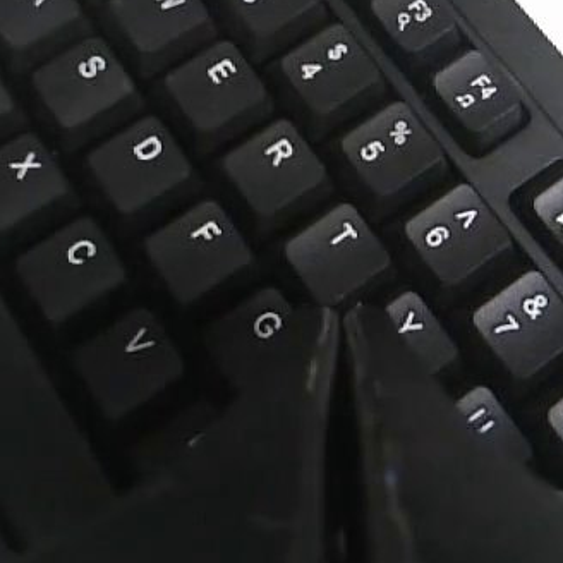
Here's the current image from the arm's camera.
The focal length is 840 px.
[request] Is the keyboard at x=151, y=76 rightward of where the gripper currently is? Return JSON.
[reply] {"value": false}
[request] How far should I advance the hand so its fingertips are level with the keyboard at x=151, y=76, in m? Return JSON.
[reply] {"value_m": 0.051}
